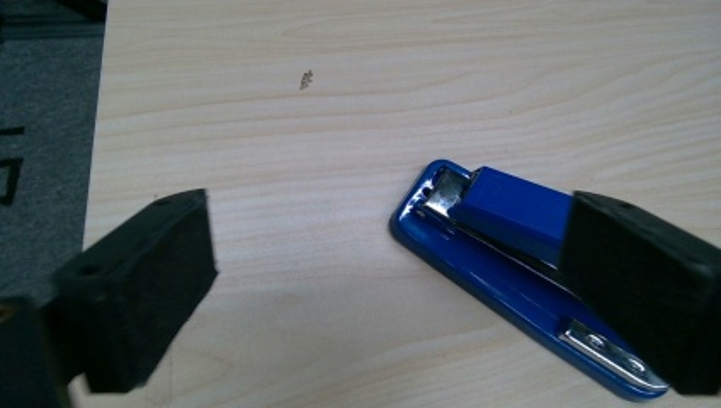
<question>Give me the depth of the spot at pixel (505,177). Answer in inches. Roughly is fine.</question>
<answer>Close to 6 inches.</answer>
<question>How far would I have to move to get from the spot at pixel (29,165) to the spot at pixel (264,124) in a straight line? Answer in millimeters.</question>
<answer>roughly 949 millimeters</answer>
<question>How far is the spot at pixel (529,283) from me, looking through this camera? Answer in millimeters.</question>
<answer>About 164 millimeters.</answer>
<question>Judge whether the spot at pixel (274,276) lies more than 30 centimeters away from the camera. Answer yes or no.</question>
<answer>no</answer>
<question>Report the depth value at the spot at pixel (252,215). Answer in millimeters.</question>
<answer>177 millimeters, roughly.</answer>
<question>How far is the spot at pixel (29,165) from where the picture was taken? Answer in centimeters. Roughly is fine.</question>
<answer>Close to 84 centimeters.</answer>
